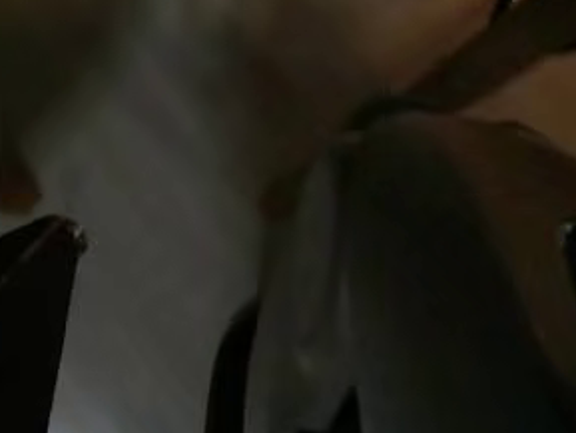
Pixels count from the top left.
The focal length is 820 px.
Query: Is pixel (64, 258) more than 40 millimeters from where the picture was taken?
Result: yes
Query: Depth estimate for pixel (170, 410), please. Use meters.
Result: 0.543 meters
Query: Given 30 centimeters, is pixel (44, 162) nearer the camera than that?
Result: no
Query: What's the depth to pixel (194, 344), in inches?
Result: 21.5 inches
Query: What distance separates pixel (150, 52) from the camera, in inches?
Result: 21.7 inches
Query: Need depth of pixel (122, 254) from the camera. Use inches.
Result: 21.4 inches
